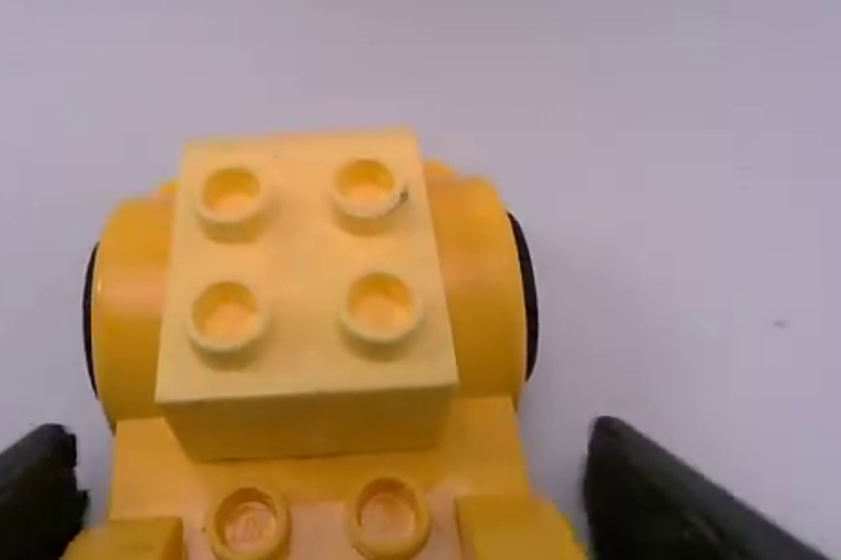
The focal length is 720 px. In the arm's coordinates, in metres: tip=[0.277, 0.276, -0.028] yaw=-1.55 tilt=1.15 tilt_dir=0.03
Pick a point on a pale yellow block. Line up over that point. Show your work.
Pale yellow block: at (307, 300)
Spot straight below the gripper: (332, 462)
Offset right in the picture ≈ -0.002 m
Offset up in the picture ≈ 0.007 m
Picture right, in the arm's axes = (cos(yaw), sin(yaw)) = (cos(-1.55), sin(-1.55)) = (0.021, -1.000)
Picture up, in the arm's axes = (-sin(yaw), cos(yaw)) = (1.000, 0.021)
Move = offset right * picture right + offset up * picture up = -0.002 * (0.021, -1.000) + 0.007 * (1.000, 0.021) = (0.007, 0.002) m
Target = tip + move = (0.277, 0.276) + (0.007, 0.002) = (0.284, 0.278) m
Length of the move = sqrt(0.007^2 + 0.002^2) = 0.007 m
Lined up before the move (within 0.02 m)? 0.007 < 0.02, so yes
